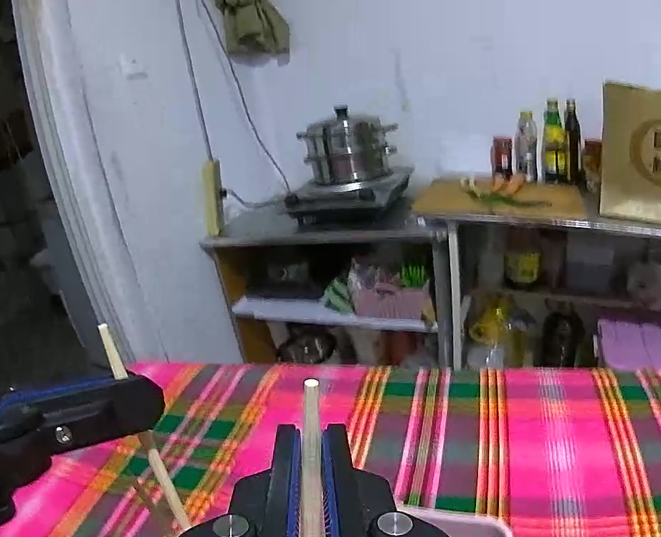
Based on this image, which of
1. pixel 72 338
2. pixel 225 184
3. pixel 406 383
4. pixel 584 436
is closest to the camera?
pixel 584 436

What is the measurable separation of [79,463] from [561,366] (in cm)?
144.6

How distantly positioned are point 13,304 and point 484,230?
2861 millimetres

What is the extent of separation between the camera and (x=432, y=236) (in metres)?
1.042

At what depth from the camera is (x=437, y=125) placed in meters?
1.390

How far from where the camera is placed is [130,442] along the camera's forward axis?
47.1 centimetres

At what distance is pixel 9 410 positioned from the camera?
97 mm

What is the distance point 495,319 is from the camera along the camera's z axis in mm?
1374

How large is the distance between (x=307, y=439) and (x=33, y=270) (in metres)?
3.157

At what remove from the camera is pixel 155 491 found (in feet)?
1.282

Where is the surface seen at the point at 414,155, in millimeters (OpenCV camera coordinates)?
(288, -391, 1461)

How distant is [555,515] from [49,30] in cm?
136.3

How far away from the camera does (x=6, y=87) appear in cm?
208.4

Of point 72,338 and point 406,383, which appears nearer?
point 406,383

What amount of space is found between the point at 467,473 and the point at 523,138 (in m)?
1.183

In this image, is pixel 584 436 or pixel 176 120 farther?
pixel 176 120

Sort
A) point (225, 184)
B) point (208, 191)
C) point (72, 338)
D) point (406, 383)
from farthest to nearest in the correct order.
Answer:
1. point (72, 338)
2. point (225, 184)
3. point (208, 191)
4. point (406, 383)

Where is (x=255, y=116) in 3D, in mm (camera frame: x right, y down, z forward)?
(-267, -565, 1546)

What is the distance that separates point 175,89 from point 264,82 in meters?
0.455

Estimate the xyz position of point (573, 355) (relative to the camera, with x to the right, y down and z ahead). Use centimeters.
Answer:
(84.4, 27.5, 134.0)

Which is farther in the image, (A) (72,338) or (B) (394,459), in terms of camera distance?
(A) (72,338)

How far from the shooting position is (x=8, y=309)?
239.2cm

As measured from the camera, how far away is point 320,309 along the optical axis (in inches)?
53.11
